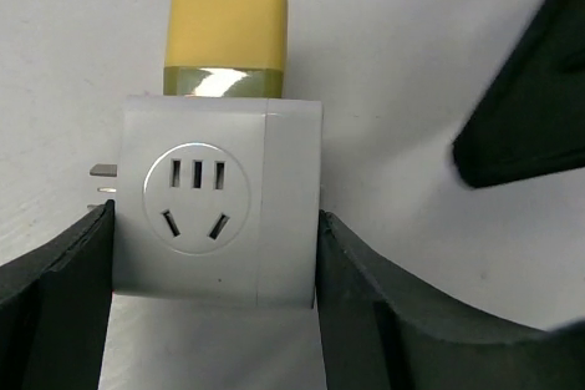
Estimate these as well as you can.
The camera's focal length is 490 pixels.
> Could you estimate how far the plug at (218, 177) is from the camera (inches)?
Looks like 5.4 in.
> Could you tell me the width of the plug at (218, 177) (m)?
0.057 m, roughly.
